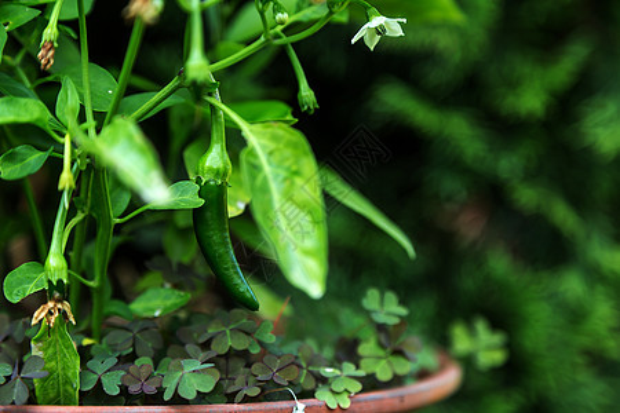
Query: Where along the depth axis is the white flower, counting from the camera?
1) 0.207 meters
2) 0.366 meters
Result: 2
Query: distance the green leaf at (287, 201) and the green chili pepper at (221, 242)
1) 0.035 meters
2) 0.066 meters
3) 0.019 meters
4) 0.010 meters
Result: 1
Query: How much distance separates the camera from the green chili pepper at (221, 242)?
1) 0.611 meters
2) 0.357 meters
Result: 2
Query: What's the depth to the green stem at (101, 251)?
1) 0.175 meters
2) 0.374 meters
Result: 2
